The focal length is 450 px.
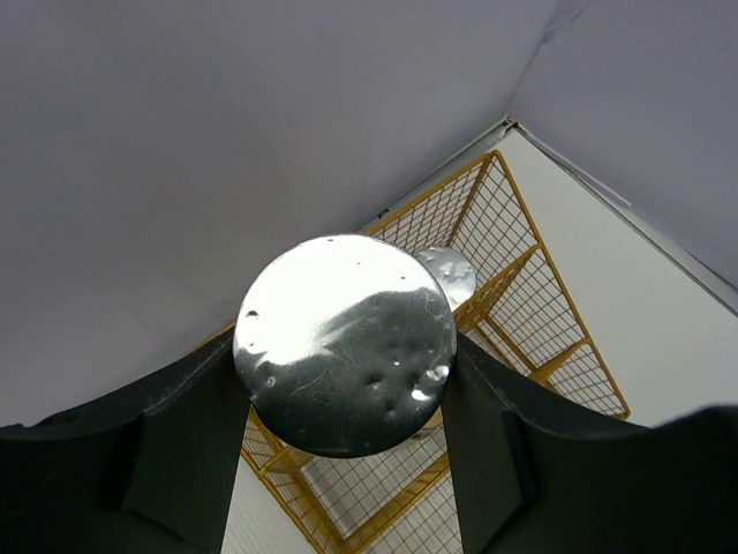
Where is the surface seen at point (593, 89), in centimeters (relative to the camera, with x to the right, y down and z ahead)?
(27.6, -23.5, 53.9)

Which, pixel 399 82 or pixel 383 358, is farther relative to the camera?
pixel 399 82

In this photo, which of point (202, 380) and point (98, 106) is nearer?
point (202, 380)

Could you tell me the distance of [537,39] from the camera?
21.45 inches

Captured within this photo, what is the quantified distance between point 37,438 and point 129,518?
0.028 metres

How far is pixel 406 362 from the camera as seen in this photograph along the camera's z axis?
11.2 cm

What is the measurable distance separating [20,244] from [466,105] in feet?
1.557

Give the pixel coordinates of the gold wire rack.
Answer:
(525, 289)

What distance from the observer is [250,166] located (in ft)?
1.137

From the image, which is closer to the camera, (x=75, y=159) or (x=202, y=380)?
(x=202, y=380)

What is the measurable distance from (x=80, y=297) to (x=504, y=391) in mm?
329

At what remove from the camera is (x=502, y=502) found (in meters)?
0.081

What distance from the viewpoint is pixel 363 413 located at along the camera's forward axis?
0.109m

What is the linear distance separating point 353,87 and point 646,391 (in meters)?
0.450

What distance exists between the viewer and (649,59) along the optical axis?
0.468 meters

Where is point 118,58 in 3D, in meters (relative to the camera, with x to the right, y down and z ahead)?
(-0.119, -0.109, 0.215)

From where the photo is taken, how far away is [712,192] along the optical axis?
506 mm

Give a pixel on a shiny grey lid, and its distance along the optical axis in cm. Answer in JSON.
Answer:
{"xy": [344, 347], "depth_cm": 11.2}

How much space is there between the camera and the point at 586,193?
604 millimetres
